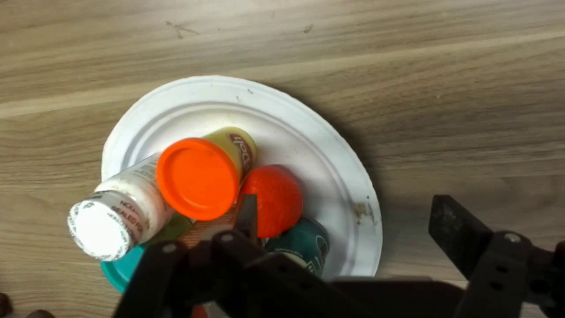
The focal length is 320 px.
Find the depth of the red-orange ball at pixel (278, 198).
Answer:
7.8 in
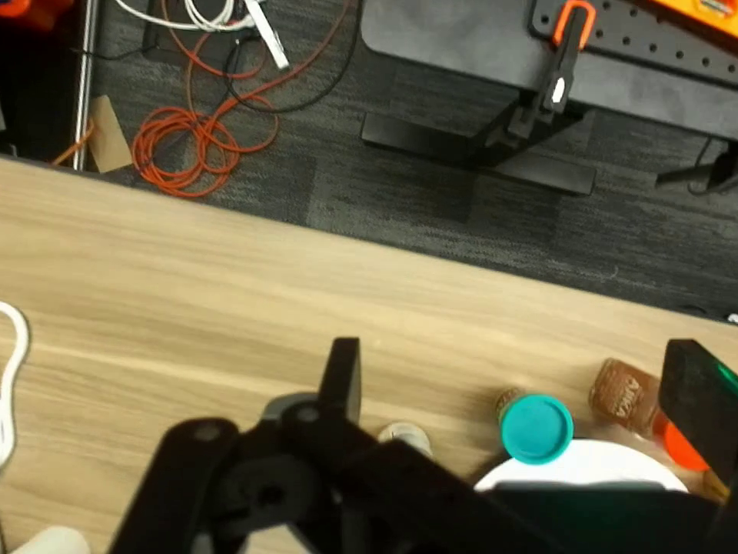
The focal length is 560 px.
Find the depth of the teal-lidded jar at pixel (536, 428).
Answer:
15.1 in
